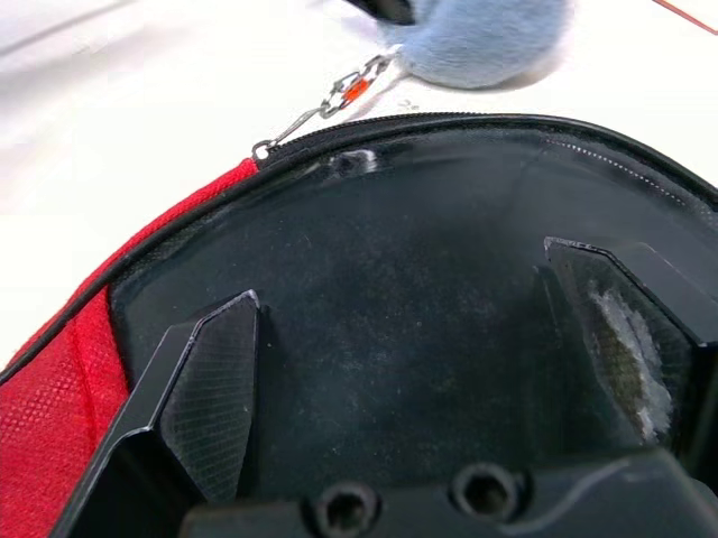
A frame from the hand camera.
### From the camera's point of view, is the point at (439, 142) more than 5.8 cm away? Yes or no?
Yes.

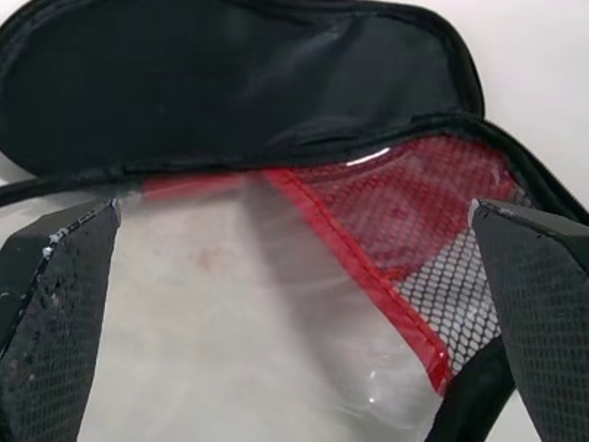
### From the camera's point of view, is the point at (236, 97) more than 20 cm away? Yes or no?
Yes.

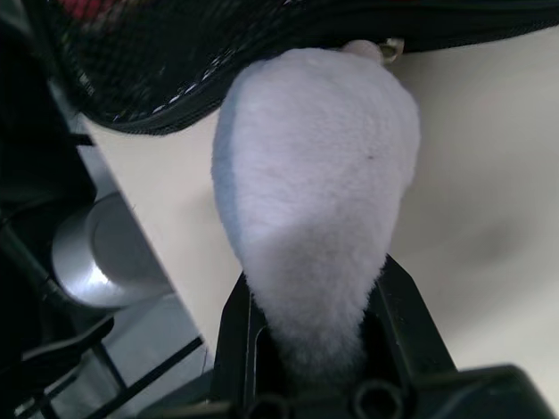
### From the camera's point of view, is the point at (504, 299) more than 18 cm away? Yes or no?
No.

